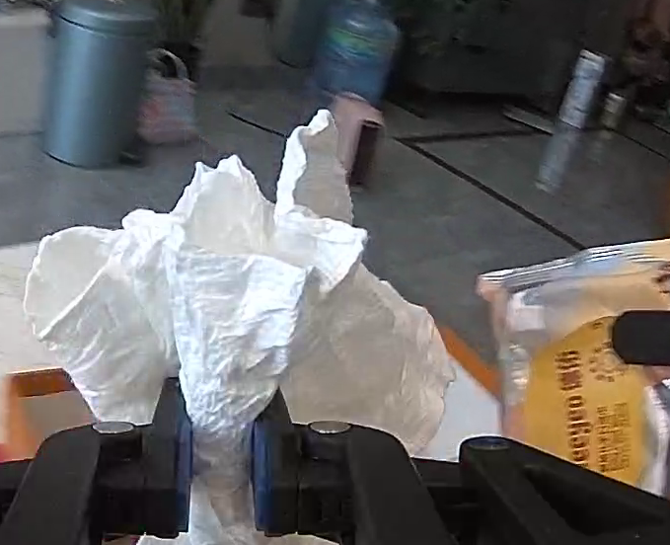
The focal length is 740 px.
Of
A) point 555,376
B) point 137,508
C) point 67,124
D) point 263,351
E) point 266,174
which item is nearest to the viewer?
point 137,508

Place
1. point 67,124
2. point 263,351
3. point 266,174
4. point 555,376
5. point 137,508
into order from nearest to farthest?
point 137,508, point 263,351, point 555,376, point 67,124, point 266,174

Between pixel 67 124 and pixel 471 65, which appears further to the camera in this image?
pixel 471 65

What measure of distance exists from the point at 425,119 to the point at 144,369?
2.76 m

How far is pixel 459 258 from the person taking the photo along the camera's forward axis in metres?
1.85

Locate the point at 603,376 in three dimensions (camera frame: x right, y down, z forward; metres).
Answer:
(0.091, 0.036, 0.237)

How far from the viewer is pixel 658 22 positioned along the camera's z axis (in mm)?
4288

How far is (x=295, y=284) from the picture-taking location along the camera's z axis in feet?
0.39

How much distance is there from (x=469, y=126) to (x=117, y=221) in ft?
5.81

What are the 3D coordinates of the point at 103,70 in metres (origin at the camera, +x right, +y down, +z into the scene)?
(-0.518, -0.455, 1.571)

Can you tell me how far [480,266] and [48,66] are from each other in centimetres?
117.9

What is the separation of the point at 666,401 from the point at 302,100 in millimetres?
2418

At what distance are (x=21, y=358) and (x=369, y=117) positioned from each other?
1498 millimetres

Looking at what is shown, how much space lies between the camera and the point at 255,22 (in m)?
2.39

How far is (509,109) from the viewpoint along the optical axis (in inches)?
134.19

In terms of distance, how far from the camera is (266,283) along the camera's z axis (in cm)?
12.1

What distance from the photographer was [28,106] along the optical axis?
168.2 centimetres

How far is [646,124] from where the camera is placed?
418.6 centimetres

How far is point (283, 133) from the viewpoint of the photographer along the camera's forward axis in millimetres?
2234

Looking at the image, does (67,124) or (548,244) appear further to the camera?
(548,244)

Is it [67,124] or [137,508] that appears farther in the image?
[67,124]

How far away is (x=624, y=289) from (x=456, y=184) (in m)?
2.09

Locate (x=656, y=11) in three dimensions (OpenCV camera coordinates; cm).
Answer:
(212.6, -161.8, 425.1)
